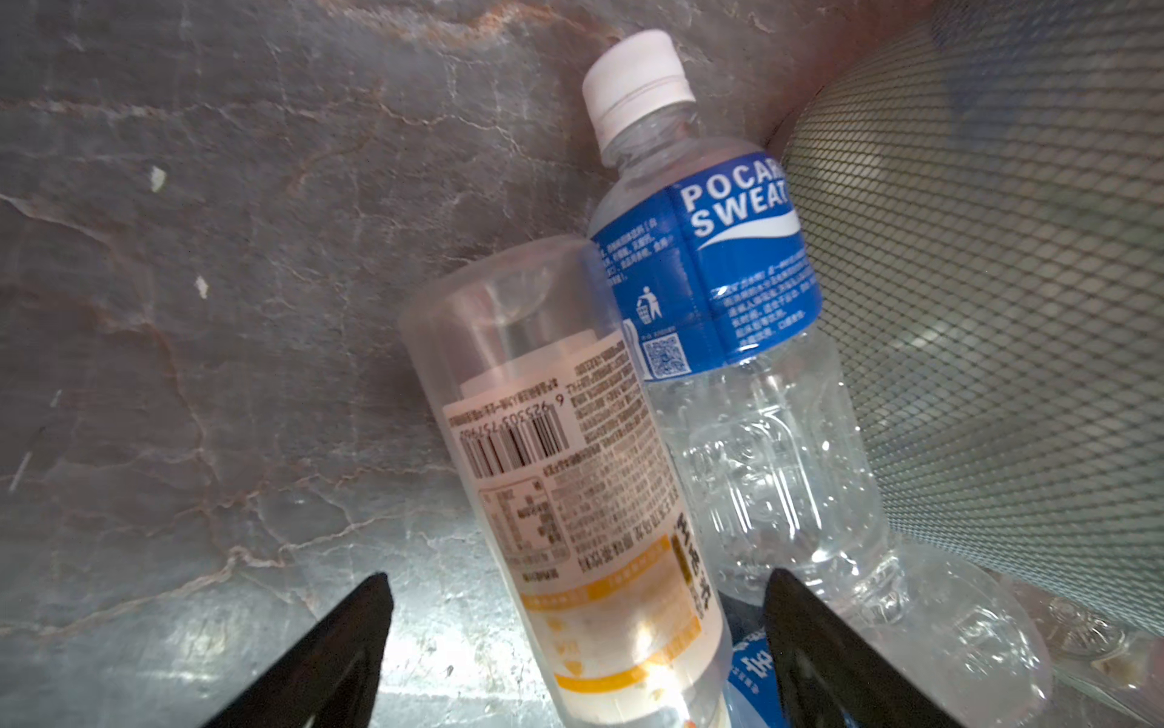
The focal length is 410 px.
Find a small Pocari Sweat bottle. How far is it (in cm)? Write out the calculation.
Position in the image: (697, 236)
Edges: (625, 38), (832, 601)
Size in pixels = sqrt((832 - 625)^2 + (601 - 38)^2) = 600 px
Real size ≈ 16.3 cm
Depth = focal length * real size / size in pixels = 410 * 16.3 / 600 = 11.1 cm
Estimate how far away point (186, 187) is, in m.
0.12
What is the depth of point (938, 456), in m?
0.13
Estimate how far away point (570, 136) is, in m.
0.15
